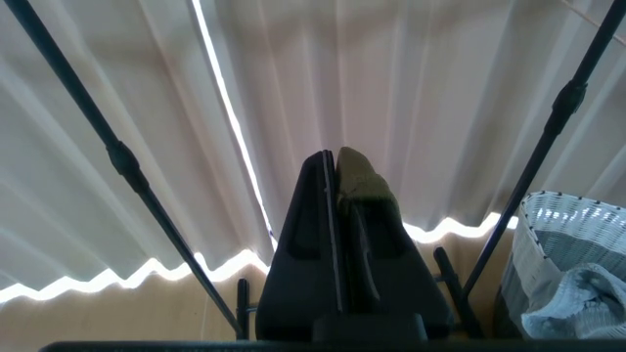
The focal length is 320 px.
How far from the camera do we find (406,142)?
905mm

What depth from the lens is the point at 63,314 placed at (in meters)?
1.181

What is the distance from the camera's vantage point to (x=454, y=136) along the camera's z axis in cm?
89.1

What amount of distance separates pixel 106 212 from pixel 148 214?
0.147 meters

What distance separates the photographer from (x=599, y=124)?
926 mm

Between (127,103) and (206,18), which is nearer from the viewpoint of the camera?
(206,18)

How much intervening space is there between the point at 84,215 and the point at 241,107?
688 mm

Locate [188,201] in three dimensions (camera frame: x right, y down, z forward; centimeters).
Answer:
(-37.8, 8.3, 99.3)

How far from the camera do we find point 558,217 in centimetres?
84.9

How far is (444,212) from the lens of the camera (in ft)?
3.673

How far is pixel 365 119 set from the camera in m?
0.842

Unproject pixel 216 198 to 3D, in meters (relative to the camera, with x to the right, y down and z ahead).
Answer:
(-0.304, 0.078, 1.041)

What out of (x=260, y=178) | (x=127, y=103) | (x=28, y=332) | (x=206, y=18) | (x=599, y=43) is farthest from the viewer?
(x=28, y=332)

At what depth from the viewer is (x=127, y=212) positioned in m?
1.019

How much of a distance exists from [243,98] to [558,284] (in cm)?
75.5

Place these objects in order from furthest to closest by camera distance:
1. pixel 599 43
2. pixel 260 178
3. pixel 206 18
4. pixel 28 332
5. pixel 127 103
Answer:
pixel 28 332 > pixel 260 178 > pixel 127 103 > pixel 206 18 > pixel 599 43

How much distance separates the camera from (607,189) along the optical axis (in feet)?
3.753

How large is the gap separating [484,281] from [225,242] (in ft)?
3.035

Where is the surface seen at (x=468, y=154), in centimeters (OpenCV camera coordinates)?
(45.7, -6.1, 92.7)

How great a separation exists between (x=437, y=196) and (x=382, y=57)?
0.549m

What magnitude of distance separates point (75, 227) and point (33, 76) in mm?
547

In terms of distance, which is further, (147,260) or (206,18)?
(147,260)

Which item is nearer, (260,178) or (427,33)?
(427,33)
